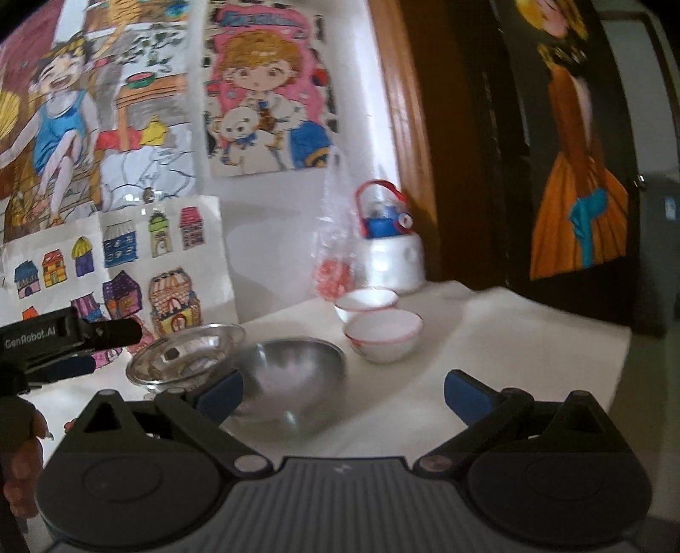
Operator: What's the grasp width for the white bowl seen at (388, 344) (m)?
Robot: About 0.07 m
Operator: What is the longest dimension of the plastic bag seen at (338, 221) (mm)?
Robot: About 232 mm
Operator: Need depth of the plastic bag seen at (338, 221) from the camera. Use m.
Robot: About 0.48 m
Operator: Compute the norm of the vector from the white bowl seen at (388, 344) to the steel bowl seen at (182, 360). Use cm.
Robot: About 27 cm
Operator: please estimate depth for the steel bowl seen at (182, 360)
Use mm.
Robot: About 374 mm
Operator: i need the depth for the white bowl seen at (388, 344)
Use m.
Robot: About 0.31 m
